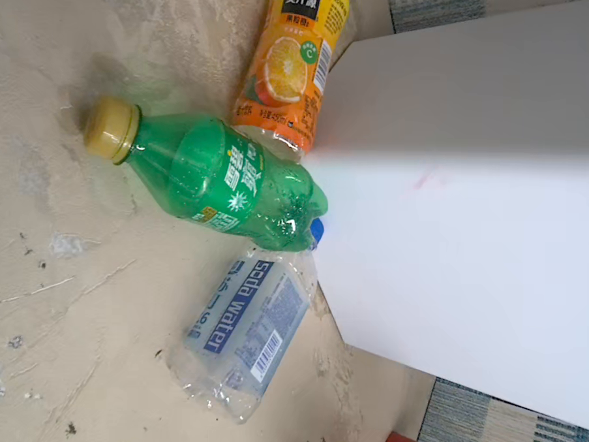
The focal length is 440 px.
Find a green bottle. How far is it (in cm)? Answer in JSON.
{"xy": [217, 181], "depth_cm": 24.5}
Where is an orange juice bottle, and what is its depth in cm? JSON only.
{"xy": [308, 23], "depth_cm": 31.2}
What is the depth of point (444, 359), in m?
0.42
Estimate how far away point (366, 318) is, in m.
0.45
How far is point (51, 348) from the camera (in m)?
0.24
